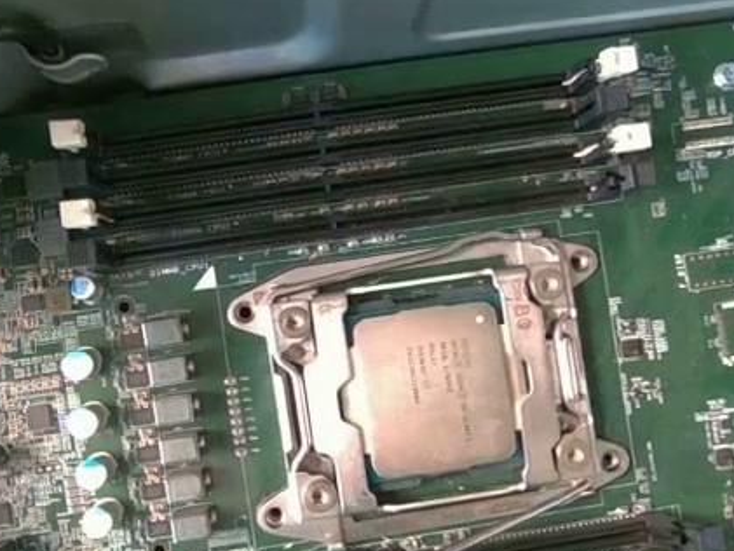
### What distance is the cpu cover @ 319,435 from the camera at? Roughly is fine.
18cm

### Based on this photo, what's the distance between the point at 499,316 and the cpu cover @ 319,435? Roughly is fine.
6cm

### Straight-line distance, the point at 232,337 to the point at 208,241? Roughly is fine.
3cm

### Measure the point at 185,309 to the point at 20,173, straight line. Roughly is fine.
6cm

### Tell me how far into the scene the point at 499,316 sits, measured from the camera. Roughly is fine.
19cm

